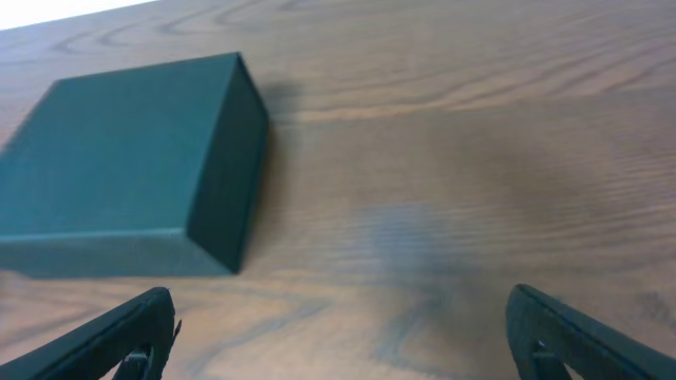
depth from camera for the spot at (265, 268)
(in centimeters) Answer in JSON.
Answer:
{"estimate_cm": 27.9}
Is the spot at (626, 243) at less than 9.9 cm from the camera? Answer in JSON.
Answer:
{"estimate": false}
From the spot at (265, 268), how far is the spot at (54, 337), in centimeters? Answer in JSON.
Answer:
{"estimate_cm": 18.5}
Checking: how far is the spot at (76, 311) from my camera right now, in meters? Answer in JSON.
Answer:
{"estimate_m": 0.290}
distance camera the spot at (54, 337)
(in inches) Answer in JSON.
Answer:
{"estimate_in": 11.1}
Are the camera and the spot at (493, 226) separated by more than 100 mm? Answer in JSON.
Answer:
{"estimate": true}
